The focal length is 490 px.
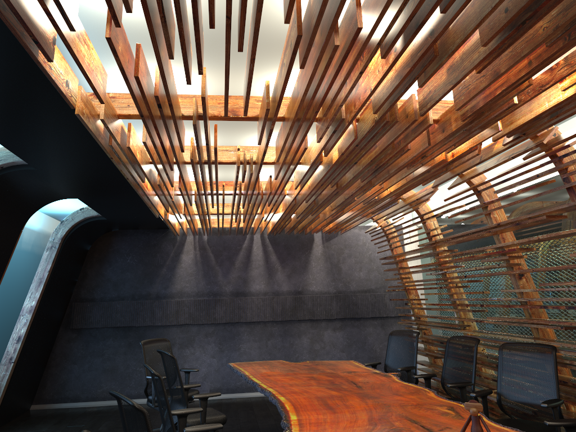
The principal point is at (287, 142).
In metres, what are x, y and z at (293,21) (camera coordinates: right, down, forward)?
(0.03, -0.61, 2.50)

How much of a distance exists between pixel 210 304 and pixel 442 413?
20.4 feet

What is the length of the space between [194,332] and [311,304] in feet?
7.43

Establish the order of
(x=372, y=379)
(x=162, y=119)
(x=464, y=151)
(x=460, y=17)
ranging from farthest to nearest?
(x=372, y=379), (x=464, y=151), (x=162, y=119), (x=460, y=17)

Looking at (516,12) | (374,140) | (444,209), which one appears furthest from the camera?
(444,209)

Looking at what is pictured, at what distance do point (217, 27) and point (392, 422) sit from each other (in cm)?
314

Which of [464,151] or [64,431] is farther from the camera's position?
[64,431]

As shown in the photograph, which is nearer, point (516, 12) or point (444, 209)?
point (516, 12)

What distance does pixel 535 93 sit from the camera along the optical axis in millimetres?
3193

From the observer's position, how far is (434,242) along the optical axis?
6.45 meters

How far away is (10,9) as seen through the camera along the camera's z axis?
6.86ft

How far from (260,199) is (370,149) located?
214 centimetres

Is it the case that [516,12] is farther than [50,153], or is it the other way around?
[50,153]

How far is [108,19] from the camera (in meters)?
2.35

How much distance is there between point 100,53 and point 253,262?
6702 mm

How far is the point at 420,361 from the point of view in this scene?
814cm

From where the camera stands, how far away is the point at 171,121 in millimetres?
3770

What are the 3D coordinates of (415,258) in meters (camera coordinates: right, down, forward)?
(1.89, 1.73, 7.32)

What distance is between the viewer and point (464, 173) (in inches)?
216

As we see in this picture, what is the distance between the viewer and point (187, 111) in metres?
3.85

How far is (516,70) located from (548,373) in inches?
122

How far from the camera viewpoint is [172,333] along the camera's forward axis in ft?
30.0

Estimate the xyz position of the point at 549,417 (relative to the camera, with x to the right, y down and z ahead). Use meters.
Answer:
(2.32, 2.44, 4.38)
